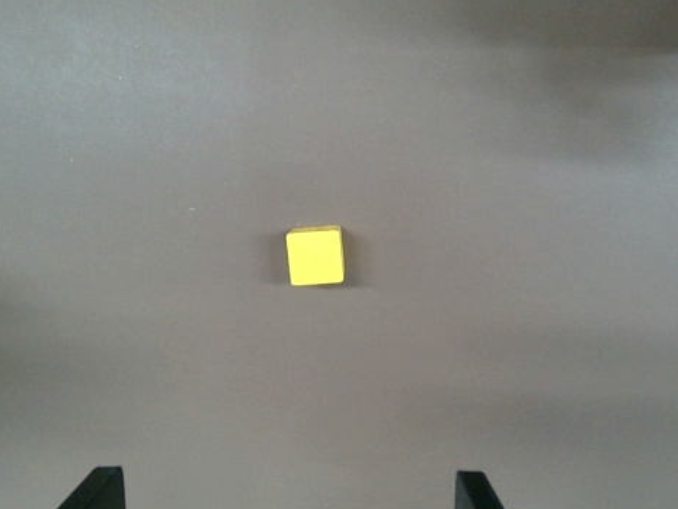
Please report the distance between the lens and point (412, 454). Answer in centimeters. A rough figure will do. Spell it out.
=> Sixty centimetres
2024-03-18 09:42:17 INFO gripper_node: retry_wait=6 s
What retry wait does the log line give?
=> 6 s
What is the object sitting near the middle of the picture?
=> A yellow cube-shaped block
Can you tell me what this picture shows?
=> A small yellow block sits alone on a plain grey surface, with two dark gripper tips showing at the bottom edge.
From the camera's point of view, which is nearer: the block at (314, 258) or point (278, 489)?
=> The block at (314, 258)
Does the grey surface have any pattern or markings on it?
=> It's mostly plain, with soft shadows and a few tiny pale specks.
